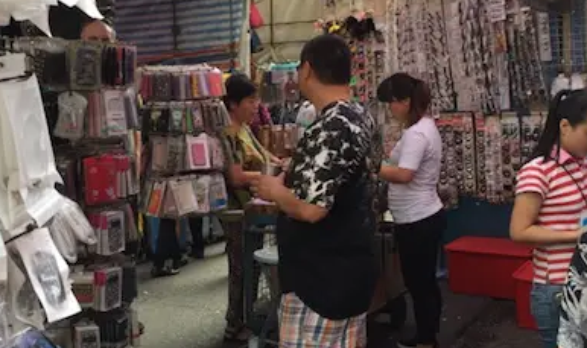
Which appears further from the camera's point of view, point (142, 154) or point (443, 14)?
point (443, 14)

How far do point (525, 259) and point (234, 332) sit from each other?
2182 mm

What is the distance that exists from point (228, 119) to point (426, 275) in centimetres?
153

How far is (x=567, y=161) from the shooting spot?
3251 mm

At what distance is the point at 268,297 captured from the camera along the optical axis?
5630 millimetres

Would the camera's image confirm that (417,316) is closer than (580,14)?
Yes

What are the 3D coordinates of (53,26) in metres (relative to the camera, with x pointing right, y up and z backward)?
(-1.30, 0.80, -4.65)

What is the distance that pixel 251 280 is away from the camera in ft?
17.4

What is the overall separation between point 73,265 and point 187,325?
6.24 feet

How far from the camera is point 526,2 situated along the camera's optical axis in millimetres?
6106

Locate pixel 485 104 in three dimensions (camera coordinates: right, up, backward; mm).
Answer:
(1481, 537, -6487)

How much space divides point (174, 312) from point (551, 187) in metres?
3.69

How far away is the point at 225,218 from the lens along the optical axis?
17.1ft

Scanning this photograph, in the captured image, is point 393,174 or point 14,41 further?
point 393,174

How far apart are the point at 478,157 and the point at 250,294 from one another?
228cm

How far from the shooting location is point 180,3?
257 inches

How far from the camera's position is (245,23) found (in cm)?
629

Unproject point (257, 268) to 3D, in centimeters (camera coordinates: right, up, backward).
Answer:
(-23, -61, -539)

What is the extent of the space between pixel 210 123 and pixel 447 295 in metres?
2.47

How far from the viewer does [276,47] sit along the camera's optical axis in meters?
10.3

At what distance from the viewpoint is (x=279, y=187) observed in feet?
9.71

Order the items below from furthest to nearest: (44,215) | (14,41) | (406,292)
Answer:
(406,292) → (14,41) → (44,215)

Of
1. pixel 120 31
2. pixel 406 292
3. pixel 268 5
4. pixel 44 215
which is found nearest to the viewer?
pixel 44 215
